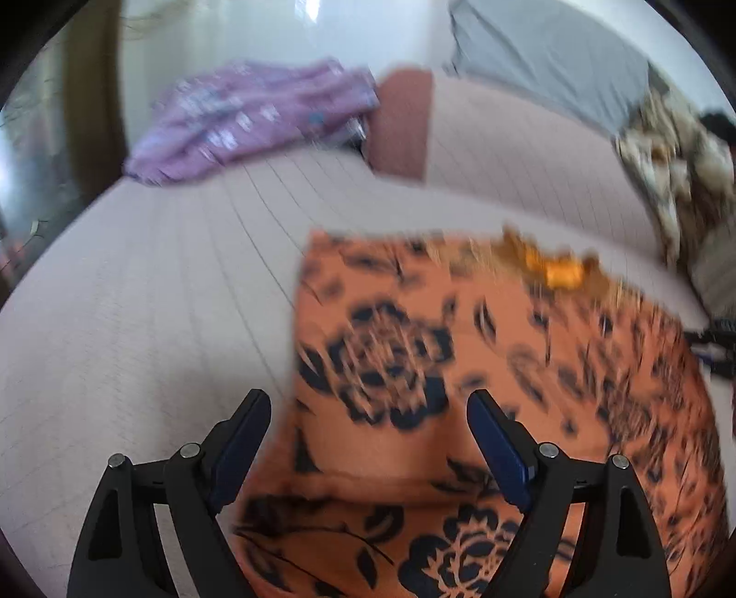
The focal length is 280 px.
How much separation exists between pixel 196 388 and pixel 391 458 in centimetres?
11.3

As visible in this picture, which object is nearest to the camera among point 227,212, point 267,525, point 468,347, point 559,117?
point 267,525

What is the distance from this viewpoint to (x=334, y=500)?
0.308 ft

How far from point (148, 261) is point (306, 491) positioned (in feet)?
0.832

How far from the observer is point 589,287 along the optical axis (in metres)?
0.241

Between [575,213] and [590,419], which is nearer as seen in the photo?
[590,419]

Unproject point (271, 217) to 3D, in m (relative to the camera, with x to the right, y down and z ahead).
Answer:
(-0.104, -0.106, 0.276)

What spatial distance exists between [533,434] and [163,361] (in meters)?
0.220

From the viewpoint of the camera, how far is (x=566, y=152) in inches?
14.21

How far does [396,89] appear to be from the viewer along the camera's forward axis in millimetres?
371

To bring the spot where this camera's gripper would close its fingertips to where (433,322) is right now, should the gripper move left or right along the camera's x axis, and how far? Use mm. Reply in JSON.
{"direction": "right", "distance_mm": 39}

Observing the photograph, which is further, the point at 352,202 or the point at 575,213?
the point at 575,213

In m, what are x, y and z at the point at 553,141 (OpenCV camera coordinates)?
(0.335, -0.320, 0.358)

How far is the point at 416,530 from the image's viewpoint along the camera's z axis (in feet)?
0.284

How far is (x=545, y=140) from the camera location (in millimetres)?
359

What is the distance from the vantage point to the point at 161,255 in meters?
0.217

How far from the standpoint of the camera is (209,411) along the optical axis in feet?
0.421

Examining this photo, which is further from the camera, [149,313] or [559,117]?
[559,117]

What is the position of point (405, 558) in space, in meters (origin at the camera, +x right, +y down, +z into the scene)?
(0.014, 0.091, 0.077)

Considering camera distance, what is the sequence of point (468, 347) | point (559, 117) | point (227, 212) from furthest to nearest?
1. point (559, 117)
2. point (227, 212)
3. point (468, 347)

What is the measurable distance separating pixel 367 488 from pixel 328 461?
0.78 inches

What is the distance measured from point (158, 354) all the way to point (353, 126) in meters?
0.447

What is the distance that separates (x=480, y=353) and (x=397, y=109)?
0.424m

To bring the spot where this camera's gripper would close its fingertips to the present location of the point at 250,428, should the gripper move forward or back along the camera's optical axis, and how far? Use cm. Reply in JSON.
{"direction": "back", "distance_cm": 4.3}

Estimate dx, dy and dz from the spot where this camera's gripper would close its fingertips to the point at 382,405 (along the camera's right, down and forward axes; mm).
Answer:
(6, 6, -4)

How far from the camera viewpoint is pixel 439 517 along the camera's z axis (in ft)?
0.298

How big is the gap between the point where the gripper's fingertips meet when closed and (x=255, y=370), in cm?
6.8
